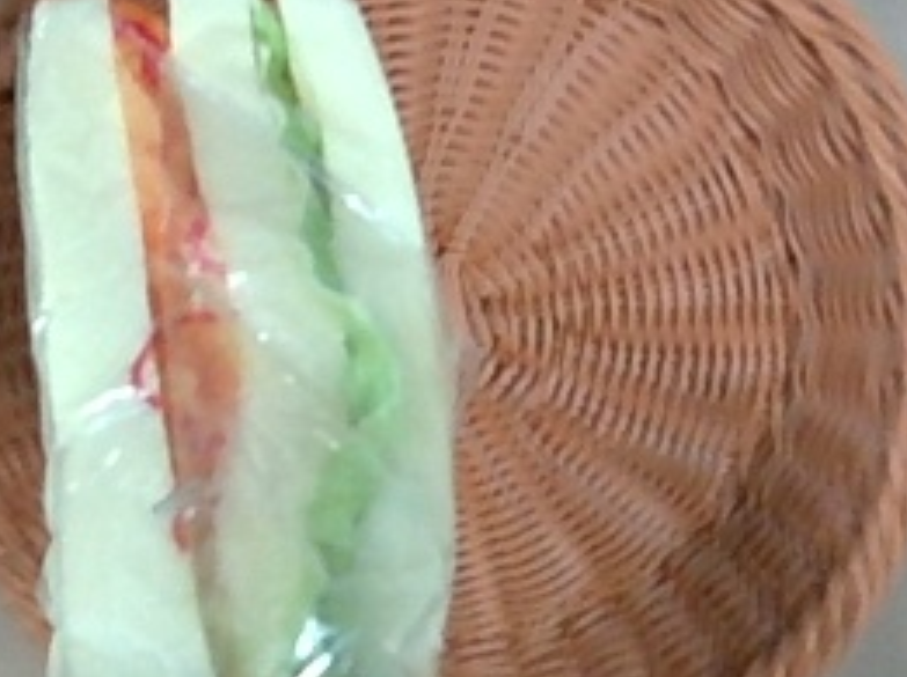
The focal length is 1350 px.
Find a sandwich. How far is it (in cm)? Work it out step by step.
Pixel: (241, 355)
Edges: (46, 514), (448, 490)
Size in pixels = sqrt((448 - 46)^2 + (514 - 490)^2) = 403 px
Physical size ≈ 4.3 cm
Depth = focal length * physical size / size in pixels = 1350 * 4.3 / 403 = 14.4 cm
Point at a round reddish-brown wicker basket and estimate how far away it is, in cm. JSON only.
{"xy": [682, 199], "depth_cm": 39.1}
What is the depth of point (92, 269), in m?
0.143
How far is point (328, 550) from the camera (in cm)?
13.5
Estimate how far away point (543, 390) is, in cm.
40.7
